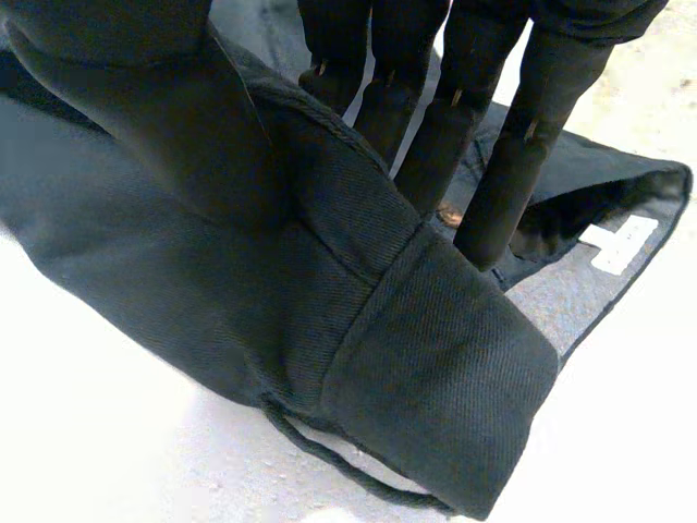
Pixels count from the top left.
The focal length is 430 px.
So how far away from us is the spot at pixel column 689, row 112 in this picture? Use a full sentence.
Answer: The spot at pixel column 689, row 112 has a depth from the camera of 50.3 centimeters.
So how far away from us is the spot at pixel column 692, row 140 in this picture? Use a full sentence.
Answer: The spot at pixel column 692, row 140 has a depth from the camera of 50.4 centimeters.
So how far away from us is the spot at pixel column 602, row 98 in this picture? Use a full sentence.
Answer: The spot at pixel column 602, row 98 has a depth from the camera of 56.4 centimeters.
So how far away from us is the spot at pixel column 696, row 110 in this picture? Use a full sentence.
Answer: The spot at pixel column 696, row 110 has a depth from the camera of 49.9 centimeters.
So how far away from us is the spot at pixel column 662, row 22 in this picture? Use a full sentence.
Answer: The spot at pixel column 662, row 22 has a depth from the camera of 50.8 centimeters.
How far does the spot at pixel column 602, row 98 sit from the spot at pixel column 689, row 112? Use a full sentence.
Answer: From the spot at pixel column 689, row 112 to the spot at pixel column 602, row 98 it is 9.8 centimeters.
